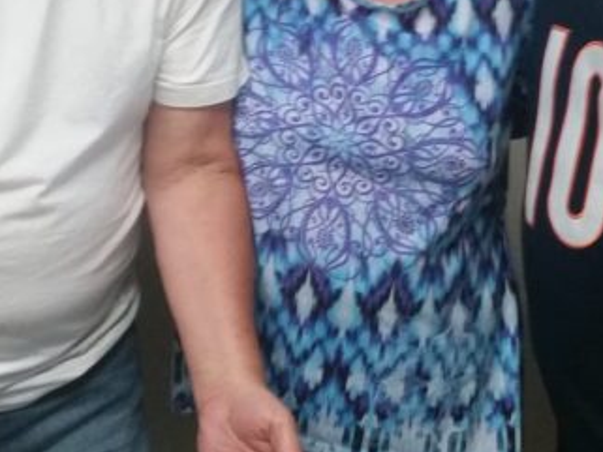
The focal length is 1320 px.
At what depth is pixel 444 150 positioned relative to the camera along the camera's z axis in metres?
1.72

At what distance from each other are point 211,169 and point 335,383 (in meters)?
0.33

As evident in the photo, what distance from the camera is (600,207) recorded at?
1640 mm

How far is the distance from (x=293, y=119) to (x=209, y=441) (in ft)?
1.41

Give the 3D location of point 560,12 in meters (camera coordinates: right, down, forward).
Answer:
(0.32, -0.27, 1.71)

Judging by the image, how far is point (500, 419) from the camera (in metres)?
1.84

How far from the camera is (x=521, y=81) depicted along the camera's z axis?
5.95 ft

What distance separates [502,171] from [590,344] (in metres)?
0.28

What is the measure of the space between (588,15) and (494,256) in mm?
361

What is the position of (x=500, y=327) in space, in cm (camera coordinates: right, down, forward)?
(27, 14, 185)

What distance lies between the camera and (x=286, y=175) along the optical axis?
175 centimetres

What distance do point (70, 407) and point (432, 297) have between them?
499mm

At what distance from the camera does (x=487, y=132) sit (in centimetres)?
175

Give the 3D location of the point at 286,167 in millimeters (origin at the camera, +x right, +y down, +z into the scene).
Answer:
(-21, -77, 1749)

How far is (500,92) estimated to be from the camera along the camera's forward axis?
1.76 m

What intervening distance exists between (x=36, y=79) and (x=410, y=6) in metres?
0.50

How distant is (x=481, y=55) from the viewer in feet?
5.74

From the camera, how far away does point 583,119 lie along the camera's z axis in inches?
64.7
